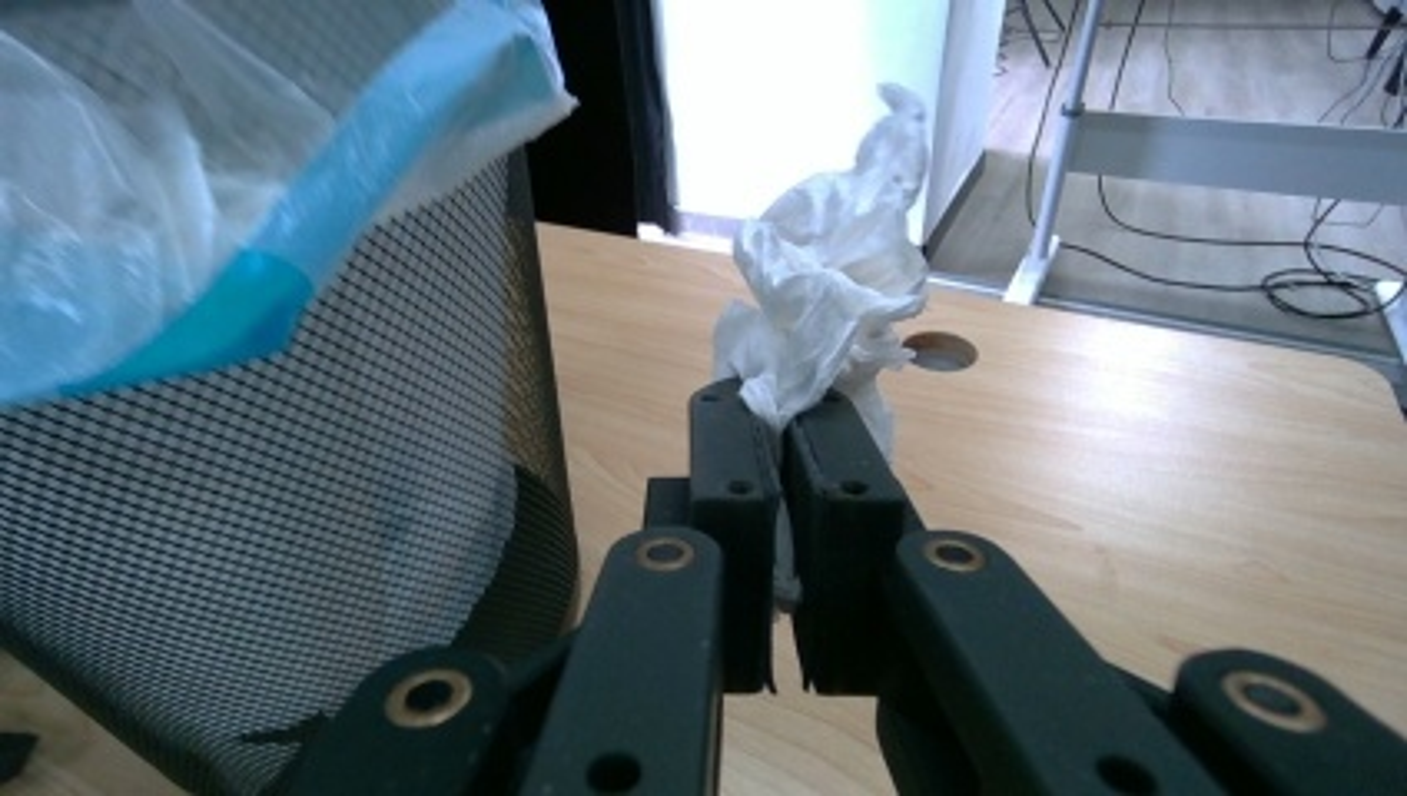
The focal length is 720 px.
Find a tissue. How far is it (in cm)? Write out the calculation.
Pixel: (834, 266)
Endpoints: (739, 237), (923, 278)
Span in the image = √((923 - 739)² + (278 - 237)²) = 189 px
Real span ≈ 3.1 cm
Distance from the camera = focal length · real span / span in the image = 720 · 3.1 / 189 = 11.8 cm
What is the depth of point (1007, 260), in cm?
188.1
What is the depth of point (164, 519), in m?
0.176
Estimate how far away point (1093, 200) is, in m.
2.136
